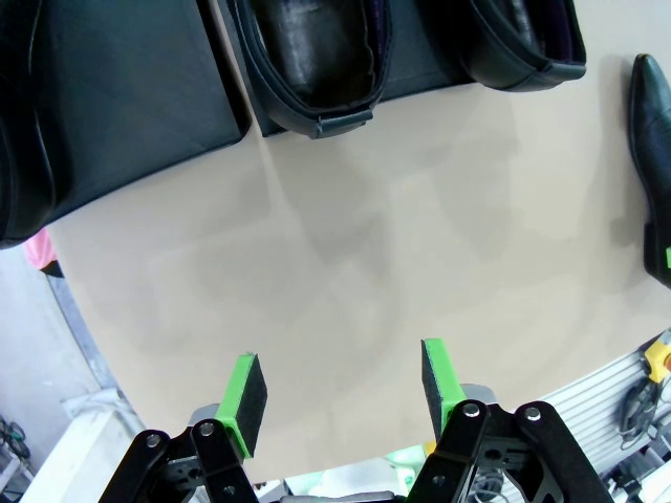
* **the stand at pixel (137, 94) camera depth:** 216 millimetres
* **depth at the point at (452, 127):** 311 millimetres
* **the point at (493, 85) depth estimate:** 201 millimetres
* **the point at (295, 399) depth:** 379 millimetres
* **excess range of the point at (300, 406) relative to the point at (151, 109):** 158 millimetres
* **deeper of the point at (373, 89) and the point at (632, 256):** The point at (632, 256)
